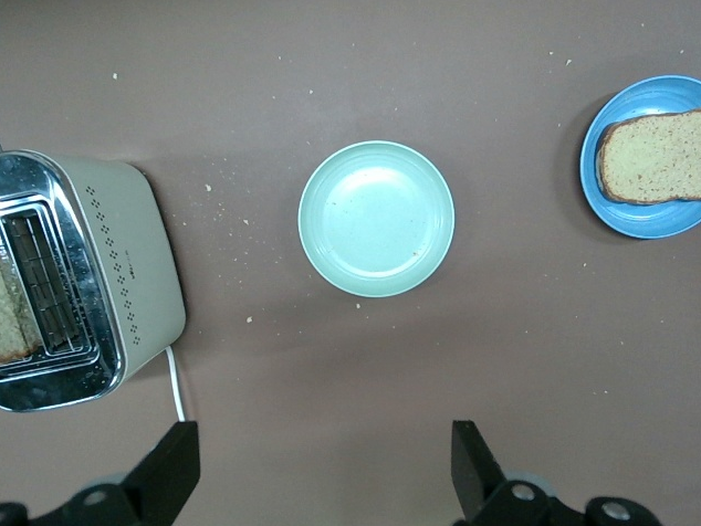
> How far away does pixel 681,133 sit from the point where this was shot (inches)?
About 20.6 in.
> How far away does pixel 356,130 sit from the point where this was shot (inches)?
About 21.6 in.
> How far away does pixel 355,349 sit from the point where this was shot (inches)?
About 23.5 in.
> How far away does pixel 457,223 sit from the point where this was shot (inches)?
About 22.3 in.
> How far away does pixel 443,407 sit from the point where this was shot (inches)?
About 24.0 in.
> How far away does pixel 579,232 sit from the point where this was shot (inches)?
About 22.4 in.
